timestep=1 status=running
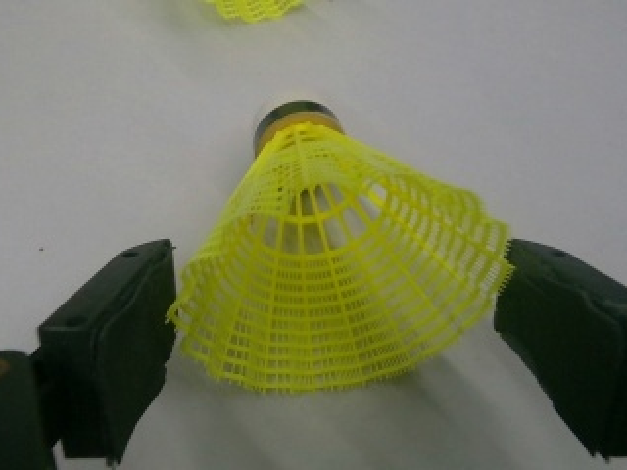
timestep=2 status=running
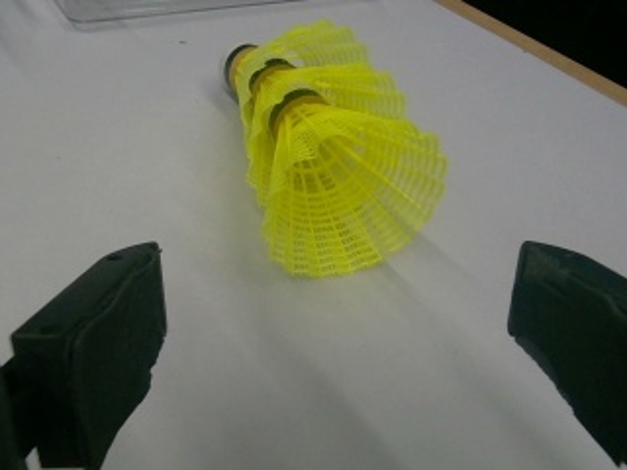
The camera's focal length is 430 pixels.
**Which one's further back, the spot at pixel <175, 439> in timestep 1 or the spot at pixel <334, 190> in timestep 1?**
The spot at pixel <334, 190> in timestep 1.

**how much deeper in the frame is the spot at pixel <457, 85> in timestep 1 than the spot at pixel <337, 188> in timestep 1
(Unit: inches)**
About 1.8 inches.

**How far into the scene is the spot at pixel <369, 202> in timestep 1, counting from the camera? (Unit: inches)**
About 5.1 inches.

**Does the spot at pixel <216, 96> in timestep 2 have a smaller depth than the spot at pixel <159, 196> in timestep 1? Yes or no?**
No.

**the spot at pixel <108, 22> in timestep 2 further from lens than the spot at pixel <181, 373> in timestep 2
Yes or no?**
Yes.

